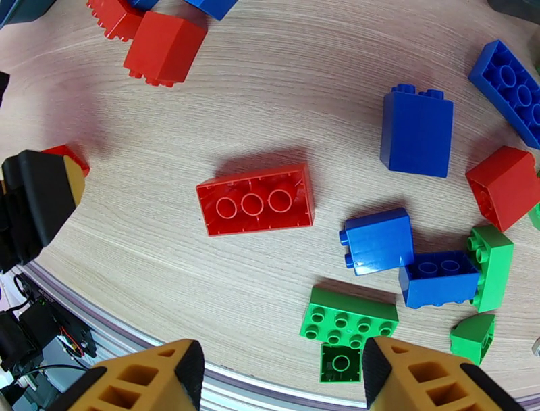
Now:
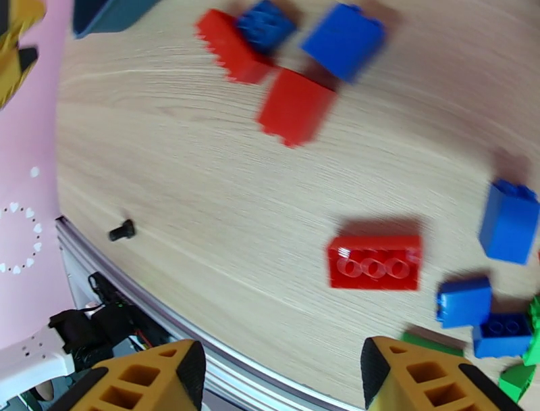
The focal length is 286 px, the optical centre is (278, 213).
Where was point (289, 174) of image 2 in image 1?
[163, 120]
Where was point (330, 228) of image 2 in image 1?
[206, 171]
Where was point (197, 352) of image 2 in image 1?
on the gripper
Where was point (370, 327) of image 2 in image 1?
[273, 286]
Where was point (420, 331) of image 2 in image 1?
[334, 285]
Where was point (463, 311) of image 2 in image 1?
[379, 251]
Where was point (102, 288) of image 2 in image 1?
[28, 288]
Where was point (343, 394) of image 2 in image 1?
[267, 372]
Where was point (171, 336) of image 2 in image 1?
[90, 329]
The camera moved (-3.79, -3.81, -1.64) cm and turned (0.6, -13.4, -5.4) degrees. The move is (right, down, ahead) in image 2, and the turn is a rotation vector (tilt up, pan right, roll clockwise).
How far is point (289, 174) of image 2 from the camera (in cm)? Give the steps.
Match in image 1: (163, 120)
Lens distortion: too large to triangulate
Depth ~ 20.3 cm
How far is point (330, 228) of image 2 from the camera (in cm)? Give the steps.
Match in image 1: (206, 171)
Lens distortion: small
Corrected for the turn = (206, 171) rotated by (-0.6, 13.4, 5.4) degrees = (278, 172)
Disparity in y = 172 - 228 = -56 px
Pixels from centre = 172 - 213 = -41 px
Depth = (focal length * move down - pixels from centre * move ahead) / disparity = (286 * (-3.81) - (-41) * (-1.64)) / (-56) = (-1089.66 - 67.24) / (-56) = -1156.9 / (-56) = 20.7 cm
